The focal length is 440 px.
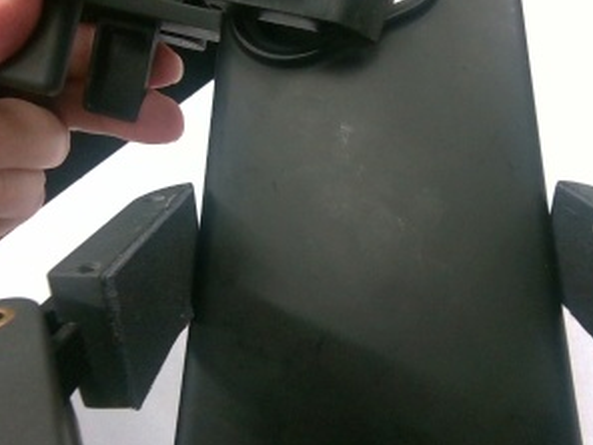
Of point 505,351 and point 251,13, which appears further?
point 251,13

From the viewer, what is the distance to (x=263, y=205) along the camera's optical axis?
91 mm

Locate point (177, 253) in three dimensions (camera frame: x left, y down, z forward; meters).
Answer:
(0.023, 0.006, 0.087)

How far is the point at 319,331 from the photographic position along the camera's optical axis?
0.278 ft

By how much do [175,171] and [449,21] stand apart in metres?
0.288

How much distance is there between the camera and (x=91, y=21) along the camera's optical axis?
5.41 inches

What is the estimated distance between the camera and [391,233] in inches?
3.38

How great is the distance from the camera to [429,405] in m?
0.080

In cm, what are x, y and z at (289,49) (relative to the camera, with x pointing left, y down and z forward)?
(0.1, -3.8, 9.4)

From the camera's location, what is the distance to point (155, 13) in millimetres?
127

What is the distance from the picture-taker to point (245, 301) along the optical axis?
0.088 m

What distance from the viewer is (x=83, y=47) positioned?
140 mm

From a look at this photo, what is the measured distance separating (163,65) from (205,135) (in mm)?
227

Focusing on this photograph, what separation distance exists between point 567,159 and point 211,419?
20.2 centimetres

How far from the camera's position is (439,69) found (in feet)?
0.297

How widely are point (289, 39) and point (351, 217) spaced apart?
4.2 cm

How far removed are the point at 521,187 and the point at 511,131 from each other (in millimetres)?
12

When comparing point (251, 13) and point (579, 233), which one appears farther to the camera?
point (251, 13)

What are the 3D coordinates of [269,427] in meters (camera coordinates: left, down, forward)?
(0.005, 0.039, 0.083)

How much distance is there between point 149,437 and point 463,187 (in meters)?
0.182

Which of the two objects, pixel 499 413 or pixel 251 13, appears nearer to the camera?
pixel 499 413
